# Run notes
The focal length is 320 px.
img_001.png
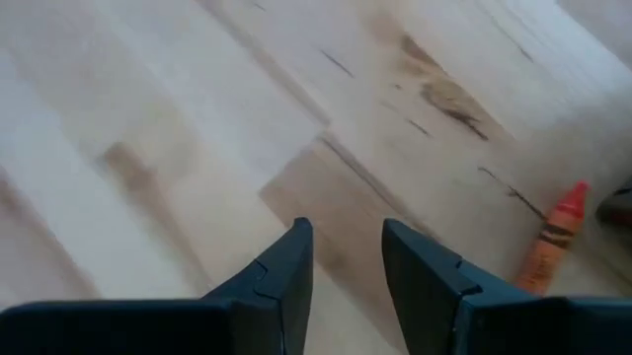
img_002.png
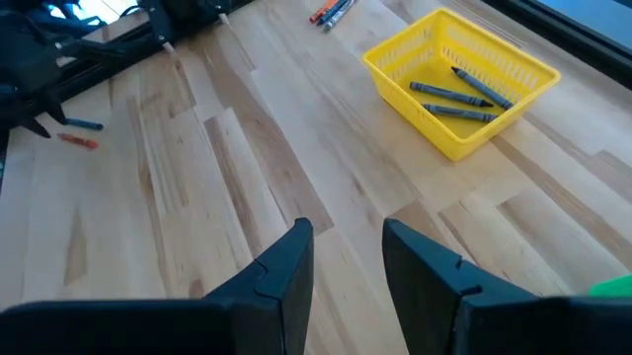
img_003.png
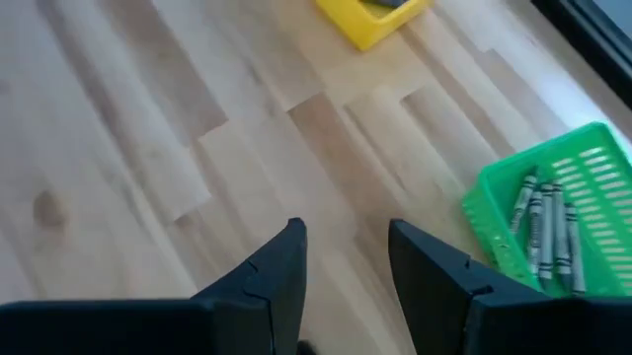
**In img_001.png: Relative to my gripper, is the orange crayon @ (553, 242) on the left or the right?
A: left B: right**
B

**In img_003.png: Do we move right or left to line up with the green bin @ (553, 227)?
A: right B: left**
A

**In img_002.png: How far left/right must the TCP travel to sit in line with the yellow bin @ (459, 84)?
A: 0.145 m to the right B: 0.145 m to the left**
A

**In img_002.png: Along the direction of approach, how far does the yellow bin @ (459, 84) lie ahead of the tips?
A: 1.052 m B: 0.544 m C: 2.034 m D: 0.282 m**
D

